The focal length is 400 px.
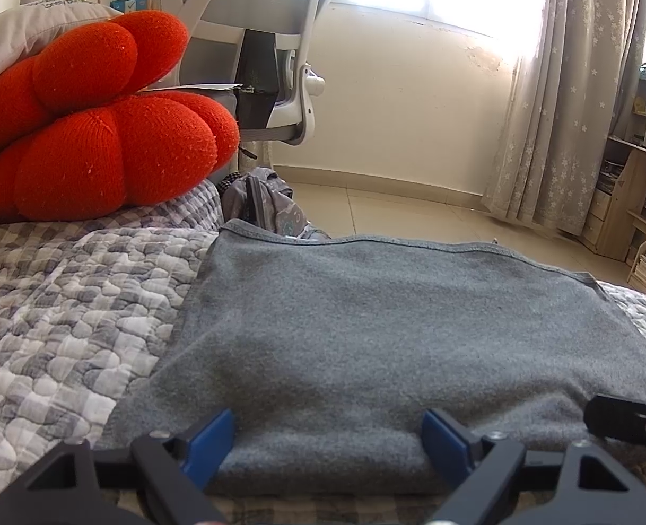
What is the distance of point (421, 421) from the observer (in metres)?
0.14

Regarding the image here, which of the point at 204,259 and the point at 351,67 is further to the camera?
the point at 351,67

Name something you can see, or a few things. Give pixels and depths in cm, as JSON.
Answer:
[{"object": "grey cloth", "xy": [374, 330], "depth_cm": 20.6}, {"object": "grey-and-white checked quilt", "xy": [38, 322], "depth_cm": 19.4}, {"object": "red cushion", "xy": [93, 125], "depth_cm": 34.1}]

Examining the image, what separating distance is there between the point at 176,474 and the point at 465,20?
2.40m

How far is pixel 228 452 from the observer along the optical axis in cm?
12.6

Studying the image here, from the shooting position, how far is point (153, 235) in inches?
11.95

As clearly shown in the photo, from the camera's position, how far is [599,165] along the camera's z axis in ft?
6.05

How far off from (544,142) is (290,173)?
1.39 meters

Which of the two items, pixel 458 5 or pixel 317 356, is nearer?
pixel 317 356

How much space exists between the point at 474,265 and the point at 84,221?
0.38m

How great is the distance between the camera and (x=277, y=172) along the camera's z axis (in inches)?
83.85

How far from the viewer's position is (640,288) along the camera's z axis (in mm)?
1510

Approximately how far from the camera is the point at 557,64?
1.63 m

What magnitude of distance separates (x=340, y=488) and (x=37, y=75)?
0.48m

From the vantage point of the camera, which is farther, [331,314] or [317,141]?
[317,141]

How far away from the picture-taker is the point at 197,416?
0.15m

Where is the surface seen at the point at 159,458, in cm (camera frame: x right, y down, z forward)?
(-3.7, 4.3, 7.6)

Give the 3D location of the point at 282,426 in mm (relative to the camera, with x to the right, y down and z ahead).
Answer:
(-16, 64, 145)
